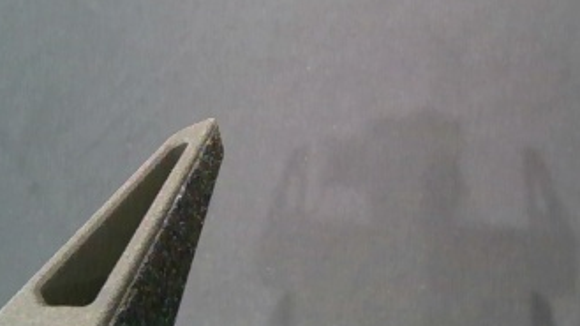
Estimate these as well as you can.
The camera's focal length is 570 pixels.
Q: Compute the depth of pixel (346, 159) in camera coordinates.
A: About 26.2 centimetres.
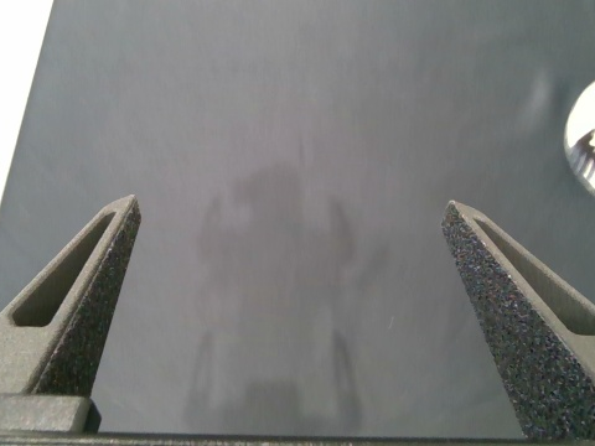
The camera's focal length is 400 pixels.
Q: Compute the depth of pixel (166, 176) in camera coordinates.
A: About 37.0 centimetres.
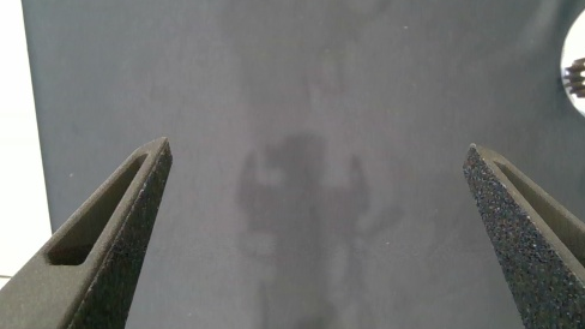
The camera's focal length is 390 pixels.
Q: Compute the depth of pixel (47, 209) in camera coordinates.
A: About 40.9 centimetres.
